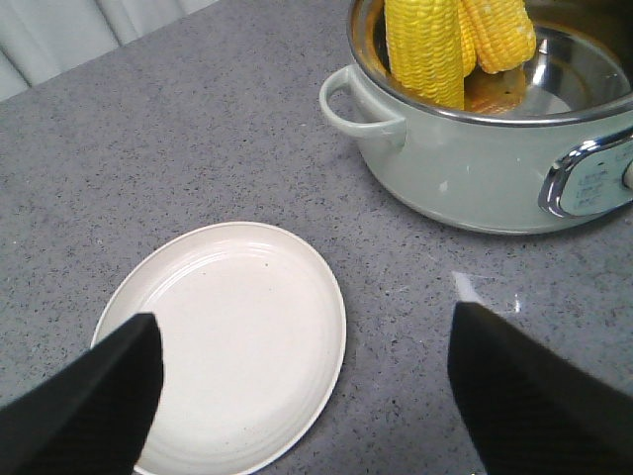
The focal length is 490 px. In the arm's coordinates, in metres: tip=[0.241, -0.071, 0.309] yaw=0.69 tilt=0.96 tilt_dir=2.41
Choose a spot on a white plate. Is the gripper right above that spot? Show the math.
White plate: pixel (244, 301)
Where the gripper would land: (374, 461)
Gap right in the image ≈ -0.094 m
Gap up in the image ≈ 0.117 m
Image right, in the arm's axes = (cos(yaw), sin(yaw)) = (cos(0.69), sin(0.69)) = (0.771, 0.637)
Image up, in the arm's axes = (-sin(yaw), cos(yaw)) = (-0.637, 0.771)
Move = gap right × image right + gap up × image up = -0.094 × (0.771, 0.637) + 0.117 × (-0.637, 0.771) = (-0.147, 0.030) m
Target = tip + move = (0.241, -0.071) + (-0.147, 0.030) = (0.094, -0.041) m
Distance to move = √((-0.147)² + 0.030²) = 0.150 m
Lined up (within 0.02 m)? 0.150 ≥ 0.02, so no
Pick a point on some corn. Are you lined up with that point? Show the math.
Corn: pixel (422, 27)
Where the gripper would land: (374, 461)
Gap right in the image ≈ 0.057 m
Gap up in the image ≈ 0.216 m
Image right, in the arm's axes = (cos(yaw), sin(yaw)) = (cos(0.69), sin(0.69)) = (0.771, 0.637)
Image up, in the arm's axes = (-sin(yaw), cos(yaw)) = (-0.637, 0.771)
Move = gap right × image right + gap up × image up = 0.057 × (0.771, 0.637) + 0.216 × (-0.637, 0.771) = (-0.094, 0.203) m
Target = tip + move = (0.241, -0.071) + (-0.094, 0.203) = (0.147, 0.132) m
Distance to move = √((-0.094)² + 0.203²) = 0.224 m
Lined up (within 0.02 m)? 0.224 ≥ 0.02, so no
